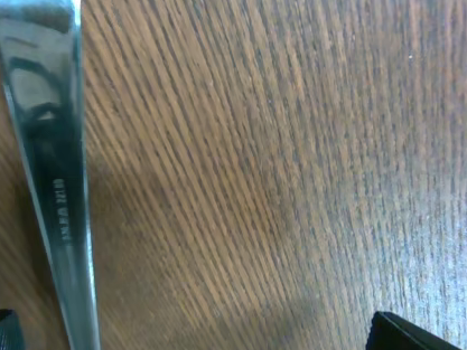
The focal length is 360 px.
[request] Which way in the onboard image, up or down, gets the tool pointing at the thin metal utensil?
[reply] Move the hand up.
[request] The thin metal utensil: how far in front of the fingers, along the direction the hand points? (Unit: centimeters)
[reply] 1.4 cm from the fingertips.
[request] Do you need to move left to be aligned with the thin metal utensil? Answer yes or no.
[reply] Yes.
